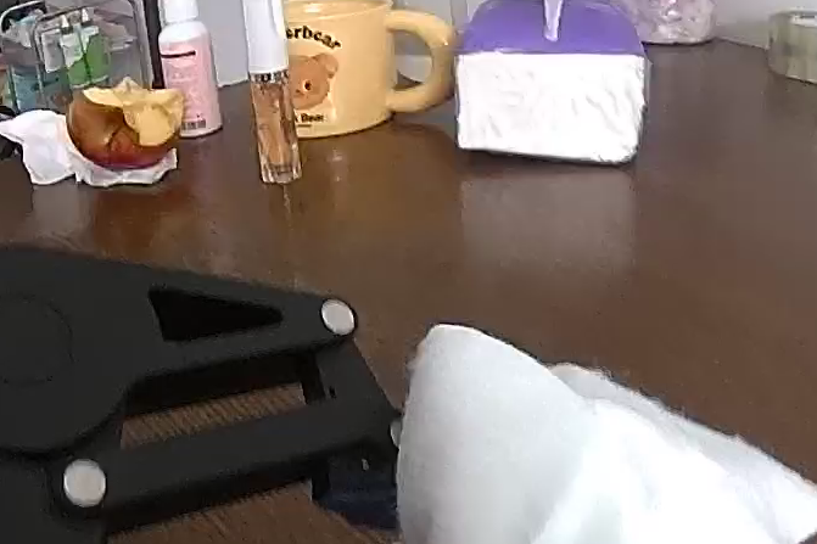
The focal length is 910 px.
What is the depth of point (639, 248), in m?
0.41
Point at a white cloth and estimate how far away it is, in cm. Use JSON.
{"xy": [560, 492], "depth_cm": 14.2}
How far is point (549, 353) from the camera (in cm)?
33.5
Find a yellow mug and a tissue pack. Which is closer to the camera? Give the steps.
Yellow mug: pixel (337, 37), depth: about 53.1 cm
Tissue pack: pixel (568, 96), depth: about 47.0 cm
Compare the depths: 47.0 < 53.1
Answer: tissue pack
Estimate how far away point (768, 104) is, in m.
0.61
